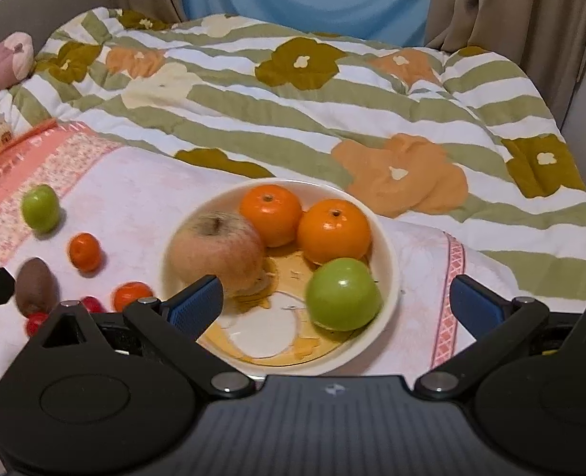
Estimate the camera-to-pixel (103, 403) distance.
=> 5.1 centimetres
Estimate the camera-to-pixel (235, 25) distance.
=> 111.7 centimetres
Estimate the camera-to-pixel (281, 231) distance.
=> 30.8 centimetres
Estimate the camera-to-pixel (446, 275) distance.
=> 30.7 centimetres
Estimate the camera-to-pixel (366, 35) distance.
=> 128.9 centimetres
